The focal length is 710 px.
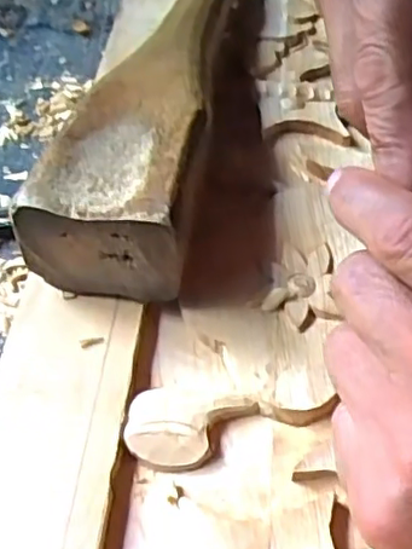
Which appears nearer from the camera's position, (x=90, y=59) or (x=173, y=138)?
(x=173, y=138)

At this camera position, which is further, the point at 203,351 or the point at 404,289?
the point at 203,351

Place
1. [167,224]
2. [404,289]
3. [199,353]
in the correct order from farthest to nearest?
[199,353]
[167,224]
[404,289]

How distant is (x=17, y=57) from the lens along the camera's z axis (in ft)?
1.648

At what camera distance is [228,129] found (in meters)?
0.378

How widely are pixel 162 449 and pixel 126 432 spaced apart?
0.015m

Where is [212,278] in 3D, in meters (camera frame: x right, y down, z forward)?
(0.003, 0.002, 0.308)

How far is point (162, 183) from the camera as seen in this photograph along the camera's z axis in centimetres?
27.4

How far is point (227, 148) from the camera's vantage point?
14.52 inches

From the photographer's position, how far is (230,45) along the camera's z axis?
429 millimetres

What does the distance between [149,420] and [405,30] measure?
0.157 metres

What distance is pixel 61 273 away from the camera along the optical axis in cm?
29.0

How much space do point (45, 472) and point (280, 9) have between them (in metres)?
0.333

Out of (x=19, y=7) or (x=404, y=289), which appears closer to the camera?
(x=404, y=289)

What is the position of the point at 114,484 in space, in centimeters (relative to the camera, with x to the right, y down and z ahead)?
(-3.2, 7.4, 25.3)

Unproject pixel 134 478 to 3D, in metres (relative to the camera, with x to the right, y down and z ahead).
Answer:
(-0.025, 0.073, 0.254)

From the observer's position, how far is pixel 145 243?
266 mm

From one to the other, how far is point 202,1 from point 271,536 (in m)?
0.291

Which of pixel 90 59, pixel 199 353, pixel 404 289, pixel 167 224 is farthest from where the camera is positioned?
pixel 90 59

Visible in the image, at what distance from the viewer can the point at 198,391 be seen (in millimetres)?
274

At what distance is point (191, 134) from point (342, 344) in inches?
4.85

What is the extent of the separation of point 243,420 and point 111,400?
0.050 metres

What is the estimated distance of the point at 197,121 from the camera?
30.6 cm
